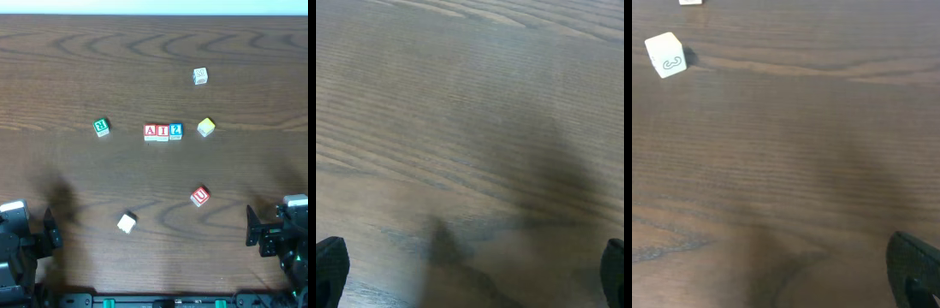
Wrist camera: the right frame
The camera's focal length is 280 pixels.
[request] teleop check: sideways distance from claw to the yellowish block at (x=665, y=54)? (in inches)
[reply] 3.3 in left
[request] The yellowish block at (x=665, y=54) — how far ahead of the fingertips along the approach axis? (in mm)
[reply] approx. 219 mm
